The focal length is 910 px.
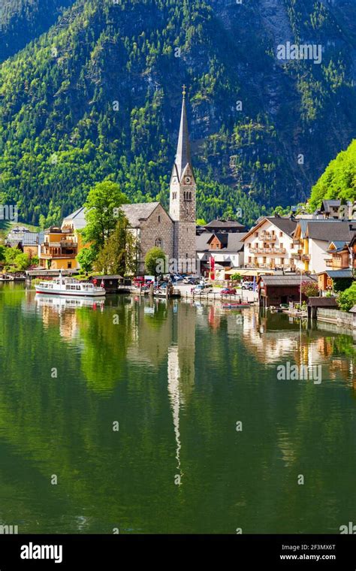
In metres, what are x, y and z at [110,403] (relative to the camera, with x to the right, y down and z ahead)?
(-3.20, 5.63, 43.28)

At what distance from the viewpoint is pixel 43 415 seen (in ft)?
135

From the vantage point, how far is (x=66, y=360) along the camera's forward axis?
2190 inches

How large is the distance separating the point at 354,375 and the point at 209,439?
16.2m

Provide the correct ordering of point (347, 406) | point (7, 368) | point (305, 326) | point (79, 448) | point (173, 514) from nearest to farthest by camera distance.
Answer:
point (173, 514)
point (79, 448)
point (347, 406)
point (7, 368)
point (305, 326)

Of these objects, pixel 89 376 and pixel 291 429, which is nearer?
pixel 291 429

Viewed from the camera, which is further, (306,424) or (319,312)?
(319,312)

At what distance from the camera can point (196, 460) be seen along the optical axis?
34.6m

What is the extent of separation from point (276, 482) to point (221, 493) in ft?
7.35

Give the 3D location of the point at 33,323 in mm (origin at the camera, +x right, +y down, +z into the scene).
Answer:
(-11981, 3143, 75312)

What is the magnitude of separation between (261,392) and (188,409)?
5.34 metres

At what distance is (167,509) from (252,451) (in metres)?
6.75

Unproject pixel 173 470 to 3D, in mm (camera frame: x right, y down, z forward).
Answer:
(-180, 6811, 33438)

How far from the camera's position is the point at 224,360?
56.3 meters

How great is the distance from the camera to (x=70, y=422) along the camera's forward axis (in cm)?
3988

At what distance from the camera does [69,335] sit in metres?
67.6

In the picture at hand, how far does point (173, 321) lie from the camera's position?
7775cm

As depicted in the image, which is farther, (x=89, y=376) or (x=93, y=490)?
(x=89, y=376)

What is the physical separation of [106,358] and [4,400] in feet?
42.3

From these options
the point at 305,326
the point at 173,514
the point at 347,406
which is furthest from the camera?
the point at 305,326

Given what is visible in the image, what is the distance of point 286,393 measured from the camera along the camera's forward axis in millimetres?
46188

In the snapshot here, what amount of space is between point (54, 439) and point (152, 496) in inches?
293

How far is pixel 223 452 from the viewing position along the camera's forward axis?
35.5m
